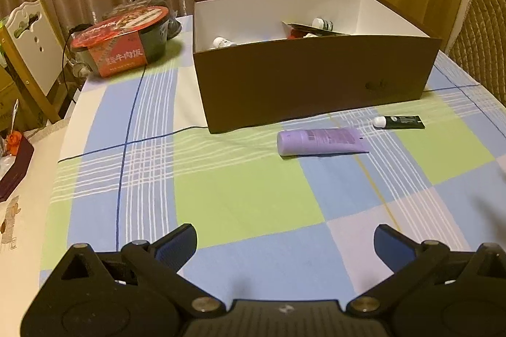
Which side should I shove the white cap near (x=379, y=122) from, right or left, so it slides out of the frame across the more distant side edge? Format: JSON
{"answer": "right"}
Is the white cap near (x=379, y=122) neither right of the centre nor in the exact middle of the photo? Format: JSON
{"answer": "no"}
